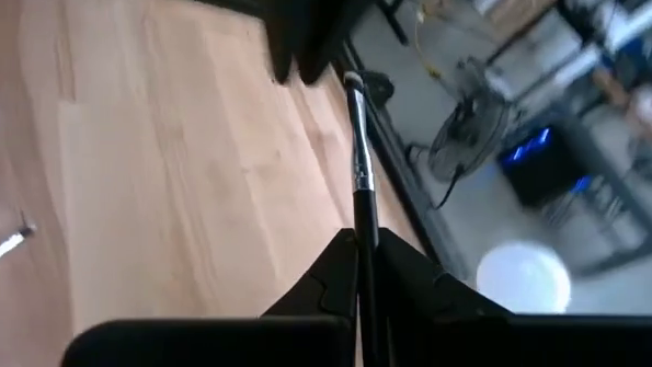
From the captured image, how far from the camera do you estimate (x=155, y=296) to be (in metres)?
0.236

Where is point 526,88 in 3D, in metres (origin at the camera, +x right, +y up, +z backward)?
(1.783, 0.848, -3.074)

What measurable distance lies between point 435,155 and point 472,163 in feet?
0.924

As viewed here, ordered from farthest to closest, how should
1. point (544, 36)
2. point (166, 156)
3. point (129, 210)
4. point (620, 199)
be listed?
point (544, 36) > point (620, 199) > point (166, 156) > point (129, 210)

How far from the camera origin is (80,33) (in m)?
0.312

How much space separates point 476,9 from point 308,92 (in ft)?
14.429

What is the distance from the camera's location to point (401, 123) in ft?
7.072

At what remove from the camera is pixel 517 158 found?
2.525 meters

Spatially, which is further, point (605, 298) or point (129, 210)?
point (605, 298)

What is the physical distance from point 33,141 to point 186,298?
0.496 ft

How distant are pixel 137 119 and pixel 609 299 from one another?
315.6cm

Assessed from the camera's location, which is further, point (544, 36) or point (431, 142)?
point (544, 36)

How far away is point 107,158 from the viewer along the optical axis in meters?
0.268

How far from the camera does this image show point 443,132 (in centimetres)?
191.8

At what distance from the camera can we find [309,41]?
12.0cm

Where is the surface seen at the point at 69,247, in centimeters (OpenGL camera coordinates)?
(-16.1, -4.0, -22.5)

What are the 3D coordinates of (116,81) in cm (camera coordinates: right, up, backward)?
(-18.1, 8.8, -30.7)

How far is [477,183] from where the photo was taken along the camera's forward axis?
2304mm

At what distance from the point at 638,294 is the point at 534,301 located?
134.33 inches

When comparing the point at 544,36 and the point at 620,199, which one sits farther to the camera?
the point at 544,36

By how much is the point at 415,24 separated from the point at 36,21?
11.065ft

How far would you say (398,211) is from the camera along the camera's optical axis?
41.2cm

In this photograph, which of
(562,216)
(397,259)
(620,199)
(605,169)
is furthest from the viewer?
(562,216)
